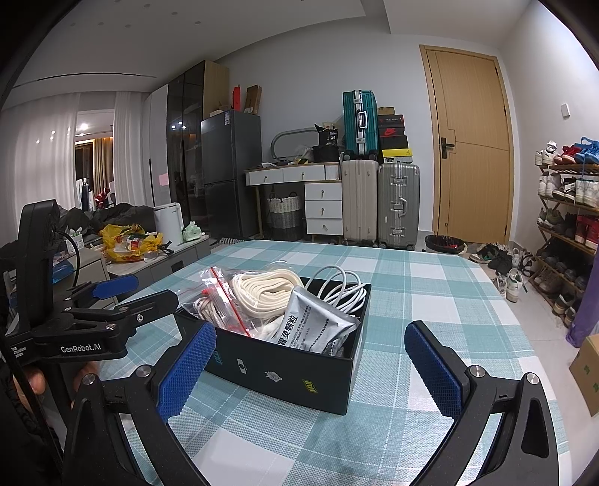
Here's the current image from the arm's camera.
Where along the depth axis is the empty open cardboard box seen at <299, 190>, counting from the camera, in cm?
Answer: Can't see any empty open cardboard box
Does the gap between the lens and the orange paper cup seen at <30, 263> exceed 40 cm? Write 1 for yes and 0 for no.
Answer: Not in the image
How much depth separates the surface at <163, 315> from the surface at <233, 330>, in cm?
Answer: 5.2 cm
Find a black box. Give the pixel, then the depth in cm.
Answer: <285, 378>, 16.6 cm
